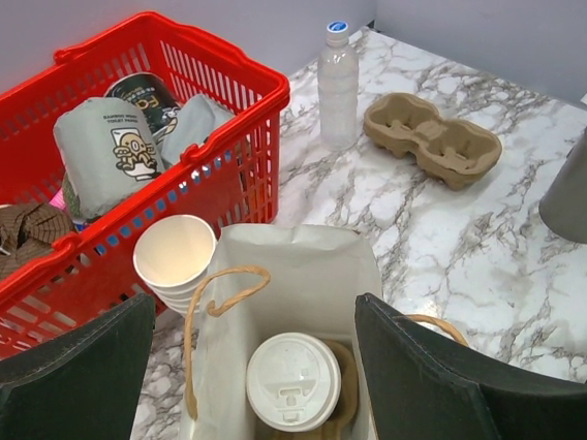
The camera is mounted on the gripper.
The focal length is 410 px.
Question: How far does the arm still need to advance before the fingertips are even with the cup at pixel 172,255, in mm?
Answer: 194 millimetres.

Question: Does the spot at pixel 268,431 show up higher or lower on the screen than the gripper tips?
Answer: In the picture, the spot at pixel 268,431 appears lower than the gripper tips.

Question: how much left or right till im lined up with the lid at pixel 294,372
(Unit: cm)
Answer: 2.8 centimetres right, approximately.

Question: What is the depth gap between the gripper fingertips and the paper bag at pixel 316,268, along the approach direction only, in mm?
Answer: 122 millimetres.

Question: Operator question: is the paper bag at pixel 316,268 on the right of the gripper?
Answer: yes

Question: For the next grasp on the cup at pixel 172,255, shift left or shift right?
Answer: Pretty sure it's left.

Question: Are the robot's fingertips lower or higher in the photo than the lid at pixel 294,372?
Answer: The robot's fingertips are higher in the photo.

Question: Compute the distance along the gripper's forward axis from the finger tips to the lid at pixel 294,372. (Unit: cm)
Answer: 7.4 centimetres in the pointing direction.

